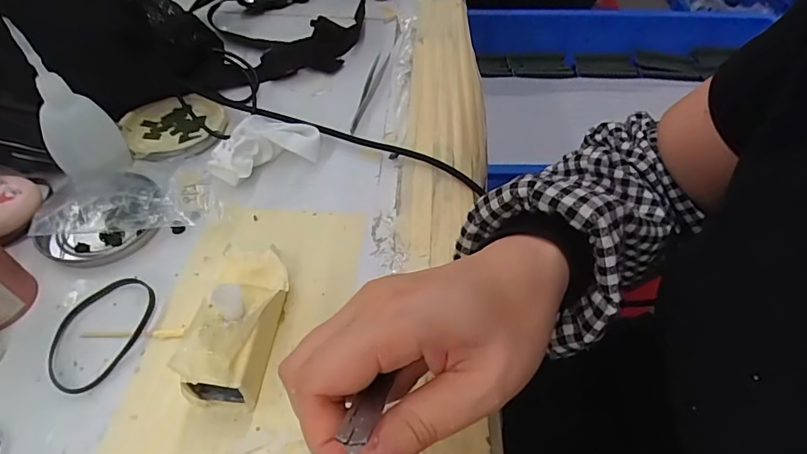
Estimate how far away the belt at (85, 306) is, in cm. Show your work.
Opposite edges: (142, 280), (54, 386)
Real size across the line of sight ≈ 8.0 cm
Apparent size = √((142 - 54)² + (386 - 280)²) = 138 px
Focal length ≈ 470 px
Depth = focal length · real size / apparent size = 470 · 8.0 / 138 = 27.2 cm
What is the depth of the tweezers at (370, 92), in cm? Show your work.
Opposite edges: (384, 55), (350, 134)
Real size across the line of sight ≈ 7.9 cm
Apparent size = √((384 - 350)² + (134 - 55)²) = 86 px
Depth = focal length · real size / apparent size = 470 · 7.9 / 86 = 43.2 cm
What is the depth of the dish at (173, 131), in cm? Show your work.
Opposite edges: (123, 137), (228, 117)
Real size across the line of sight ≈ 8.8 cm
Apparent size = √((228 - 123)² + (137 - 117)²) = 107 px
Depth = focal length · real size / apparent size = 470 · 8.8 / 107 = 38.7 cm
